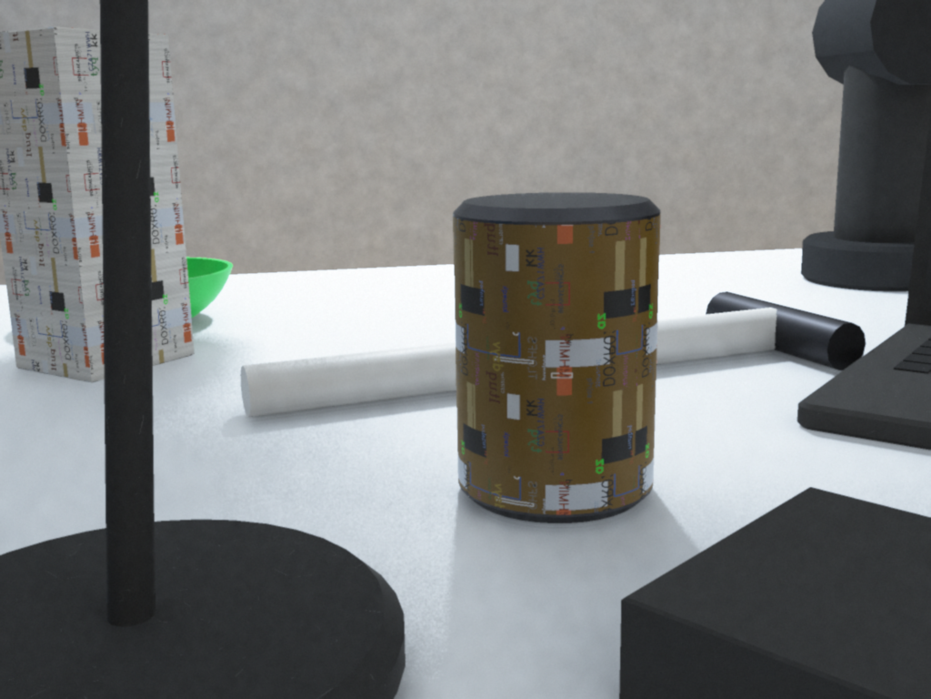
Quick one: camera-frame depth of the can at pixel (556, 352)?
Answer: 13.1 inches
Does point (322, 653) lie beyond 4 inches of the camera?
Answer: yes
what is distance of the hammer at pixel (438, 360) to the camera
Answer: 19.8 inches
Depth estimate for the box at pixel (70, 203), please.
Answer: 20.8 inches
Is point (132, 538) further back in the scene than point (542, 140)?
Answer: no
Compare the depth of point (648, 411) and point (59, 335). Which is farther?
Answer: point (59, 335)
